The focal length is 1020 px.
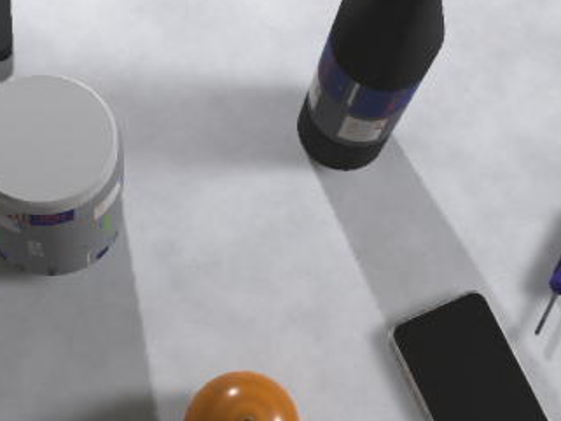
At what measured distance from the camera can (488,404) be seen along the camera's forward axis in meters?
0.621

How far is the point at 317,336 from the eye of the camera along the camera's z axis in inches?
24.79

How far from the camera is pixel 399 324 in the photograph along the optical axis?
63.1 cm

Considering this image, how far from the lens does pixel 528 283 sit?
2.172 feet

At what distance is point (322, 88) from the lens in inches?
23.66

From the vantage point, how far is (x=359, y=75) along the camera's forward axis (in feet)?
1.828

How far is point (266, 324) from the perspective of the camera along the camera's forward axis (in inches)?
24.72

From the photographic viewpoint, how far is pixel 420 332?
2.071 feet

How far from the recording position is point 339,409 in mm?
616
